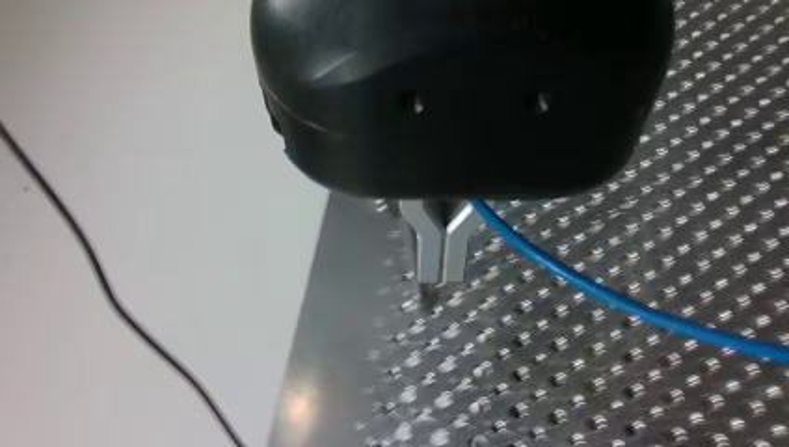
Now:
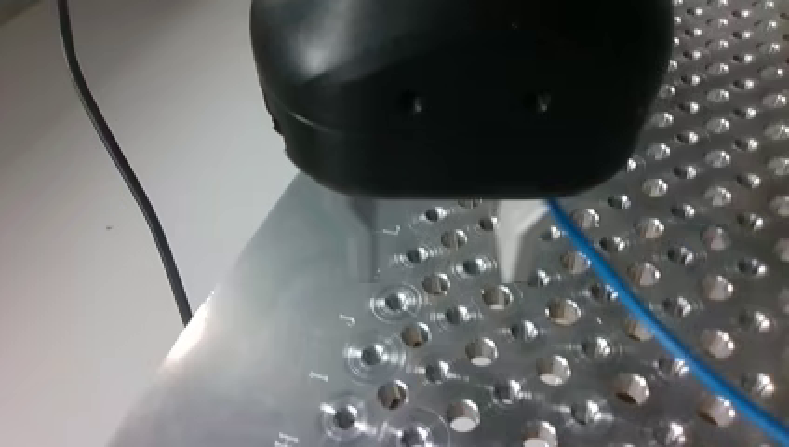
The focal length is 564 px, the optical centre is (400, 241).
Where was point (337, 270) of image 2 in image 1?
[338, 426]
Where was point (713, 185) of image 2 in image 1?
[555, 336]
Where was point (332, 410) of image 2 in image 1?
out of view
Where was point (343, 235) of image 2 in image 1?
[335, 397]
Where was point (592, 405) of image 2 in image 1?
out of view
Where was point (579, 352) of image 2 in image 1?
out of view
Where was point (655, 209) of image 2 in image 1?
[522, 359]
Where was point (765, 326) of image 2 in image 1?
[577, 441]
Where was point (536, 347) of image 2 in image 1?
out of view
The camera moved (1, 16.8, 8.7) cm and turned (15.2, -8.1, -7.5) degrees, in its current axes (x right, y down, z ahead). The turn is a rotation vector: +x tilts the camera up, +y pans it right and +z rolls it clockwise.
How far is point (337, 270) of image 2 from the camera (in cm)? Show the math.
Same point in image 1: (338, 426)
Lens distortion: small
With the camera's turn undone = (338, 426) rotated by (-15.2, 8.1, 7.5) degrees = (378, 603)
Parallax in y = 603 - 270 = 333 px
Pixels from centre = 603 - 241 = 362 px
Depth = (focal length × move down - pixels from centre × move ahead) / parallax = (564 × 16.8 - 362 × 8.7) / 333 = (9475.2 - 3149.4) / 333 = 6325.8 / 333 = 19.0 cm
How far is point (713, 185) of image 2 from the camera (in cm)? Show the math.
Same point in image 1: (555, 336)
Lens distortion: small
With the camera's turn undone = (555, 336) rotated by (-15.2, 8.1, 7.5) degrees = (638, 540)
Parallax in y = 540 - 185 = 355 px
Pixels from centre = 540 - 241 = 299 px
Depth = (focal length × move down - pixels from centre × move ahead) / parallax = (564 × 16.8 - 299 × 8.7) / 355 = (9475.2 - 2601.3) / 355 = 6873.9 / 355 = 19.4 cm
